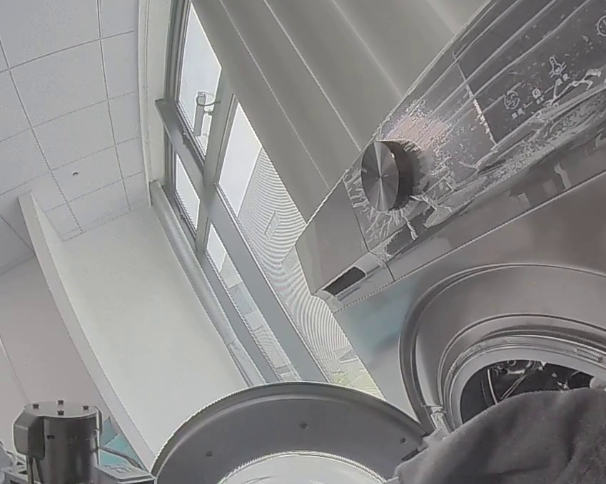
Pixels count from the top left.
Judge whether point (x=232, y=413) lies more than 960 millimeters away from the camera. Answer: no
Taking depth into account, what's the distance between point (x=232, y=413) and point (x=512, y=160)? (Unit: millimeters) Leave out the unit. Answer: 415
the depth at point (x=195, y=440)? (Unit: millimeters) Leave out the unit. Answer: 435
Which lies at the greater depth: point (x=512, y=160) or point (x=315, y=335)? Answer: point (x=315, y=335)
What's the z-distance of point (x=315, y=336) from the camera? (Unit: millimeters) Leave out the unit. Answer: 2642
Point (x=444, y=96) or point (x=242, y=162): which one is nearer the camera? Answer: point (x=444, y=96)
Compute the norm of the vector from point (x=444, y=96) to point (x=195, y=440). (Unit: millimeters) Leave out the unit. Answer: 463
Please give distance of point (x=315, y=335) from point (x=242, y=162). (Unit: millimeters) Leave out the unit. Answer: 1285
